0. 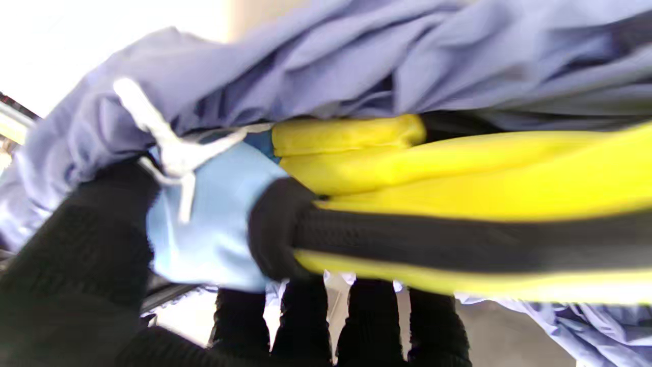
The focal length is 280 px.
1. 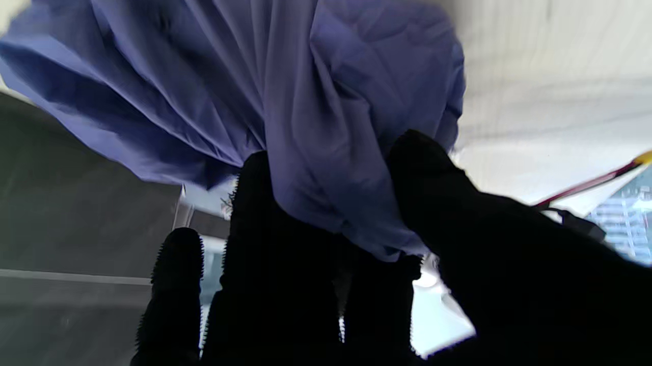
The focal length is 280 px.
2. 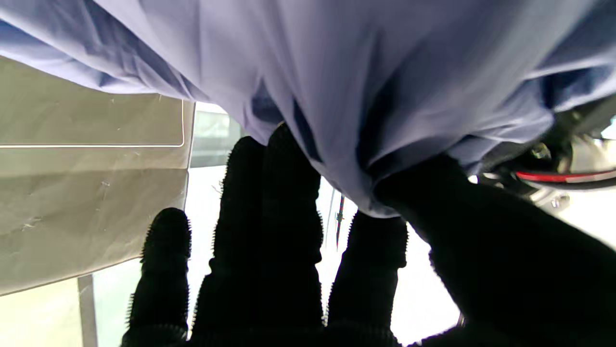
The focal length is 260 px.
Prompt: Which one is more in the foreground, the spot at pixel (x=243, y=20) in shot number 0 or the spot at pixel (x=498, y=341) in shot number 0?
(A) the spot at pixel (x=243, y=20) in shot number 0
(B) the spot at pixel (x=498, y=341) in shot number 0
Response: A

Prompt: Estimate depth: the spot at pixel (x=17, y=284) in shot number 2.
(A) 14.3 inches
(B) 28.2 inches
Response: A

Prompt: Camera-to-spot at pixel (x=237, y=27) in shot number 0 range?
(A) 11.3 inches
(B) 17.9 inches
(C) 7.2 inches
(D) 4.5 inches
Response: C

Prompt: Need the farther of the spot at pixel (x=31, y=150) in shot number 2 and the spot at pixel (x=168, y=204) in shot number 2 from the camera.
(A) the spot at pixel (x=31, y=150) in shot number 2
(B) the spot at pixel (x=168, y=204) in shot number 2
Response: B

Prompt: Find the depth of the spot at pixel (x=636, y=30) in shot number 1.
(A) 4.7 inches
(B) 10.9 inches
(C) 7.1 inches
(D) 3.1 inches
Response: C

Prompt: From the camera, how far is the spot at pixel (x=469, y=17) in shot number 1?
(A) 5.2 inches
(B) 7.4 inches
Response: B

